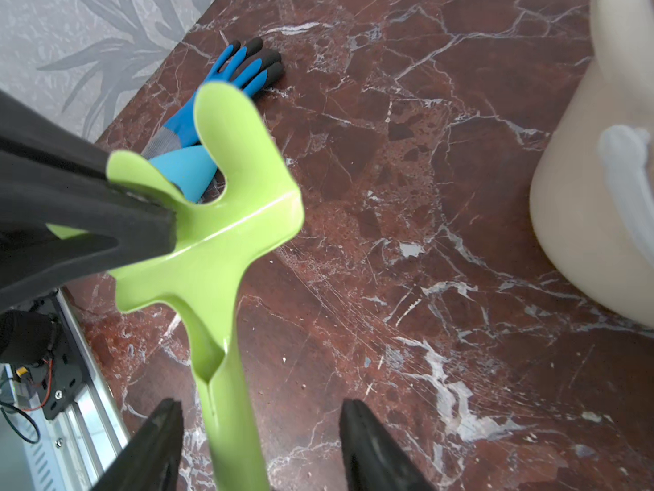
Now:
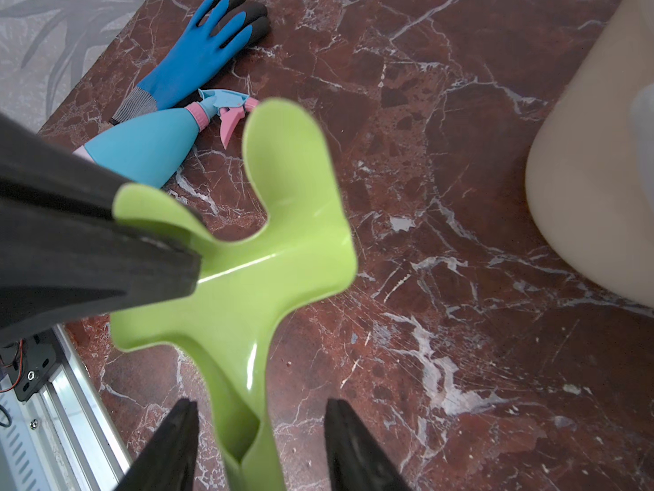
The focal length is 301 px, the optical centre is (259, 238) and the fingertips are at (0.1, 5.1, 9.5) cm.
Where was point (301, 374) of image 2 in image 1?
[315, 397]
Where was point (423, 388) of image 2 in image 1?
[437, 413]
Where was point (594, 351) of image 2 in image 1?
[611, 377]
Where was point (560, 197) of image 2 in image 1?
[561, 223]
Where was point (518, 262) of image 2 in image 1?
[528, 287]
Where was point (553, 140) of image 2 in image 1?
[553, 169]
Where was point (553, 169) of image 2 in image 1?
[554, 196]
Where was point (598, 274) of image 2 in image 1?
[606, 298]
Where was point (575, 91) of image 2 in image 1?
[565, 126]
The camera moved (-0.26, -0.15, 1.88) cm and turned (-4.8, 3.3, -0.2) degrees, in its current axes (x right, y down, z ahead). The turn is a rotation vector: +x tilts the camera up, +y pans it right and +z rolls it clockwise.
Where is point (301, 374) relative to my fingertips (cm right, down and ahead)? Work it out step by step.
Same point in image 1: (315, 397)
Lens distortion: small
Without the rotation = (315, 397) rotated by (4.8, -3.3, 0.2) degrees = (295, 365)
Disparity in y = 365 − 374 = -9 px, too small to triangulate
Estimated depth ≈ 27.1 cm
Right of the camera ≈ 3.8 cm
Down from the camera ≈ 11.4 cm
Offset = (right, down, depth) − fingertips = (3.8, 11.4, 27.1) − (0.1, 5.1, 9.5) = (3.7, 6.3, 17.6) cm
If I closed now, would that point be between the fingertips? no
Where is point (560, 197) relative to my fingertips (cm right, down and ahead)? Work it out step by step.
Same point in image 1: (561, 223)
Lens distortion: small
Without the rotation = (561, 223) rotated by (4.8, -3.3, 0.2) degrees = (530, 200)
Disparity in x = 530 − 560 = -30 px
Pixels from centre = 530 − 259 = 271 px
Depth = (focal length × move right − pixels from centre × move ahead) ÷ disparity = (301 × (-0.26) − 271 × 1.88) ÷ (-30) = (-78.26 − 509.48) ÷ (-30) = -587.74 ÷ (-30) = 19.6 cm
Right of the camera ≈ 19.7 cm
Down from the camera ≈ -2.5 cm
Offset = (right, down, depth) − fingertips = (19.7, -2.5, 19.6) − (0.1, 5.1, 9.5) = (19.6, -7.6, 10.1) cm
If I closed now, would that point be between the fingertips? no
